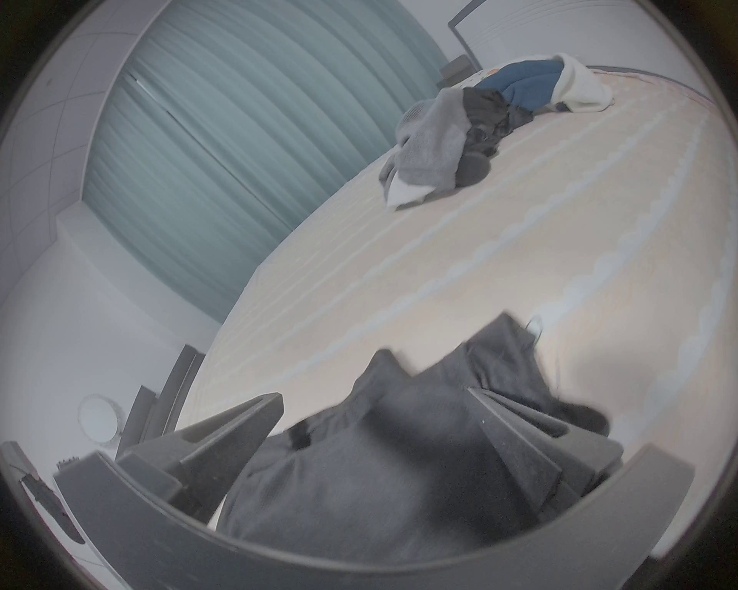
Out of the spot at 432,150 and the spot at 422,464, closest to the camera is the spot at 422,464.
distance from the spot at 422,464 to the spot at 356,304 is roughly 17.0 centimeters
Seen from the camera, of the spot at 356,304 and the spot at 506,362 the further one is the spot at 356,304.
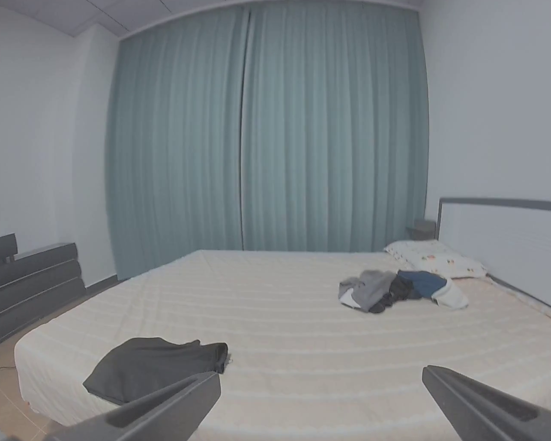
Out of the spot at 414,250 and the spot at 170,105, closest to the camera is the spot at 414,250.
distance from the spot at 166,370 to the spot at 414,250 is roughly 135.0 centimeters
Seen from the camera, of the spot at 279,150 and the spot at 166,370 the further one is the spot at 279,150.
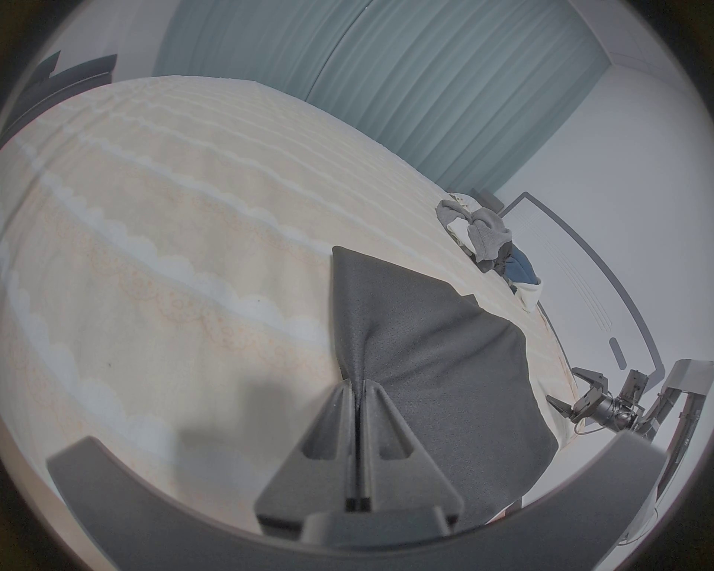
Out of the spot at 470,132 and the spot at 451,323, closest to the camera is the spot at 451,323.
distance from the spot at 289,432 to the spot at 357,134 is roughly 103.3 centimeters
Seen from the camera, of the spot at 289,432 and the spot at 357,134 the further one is the spot at 357,134.
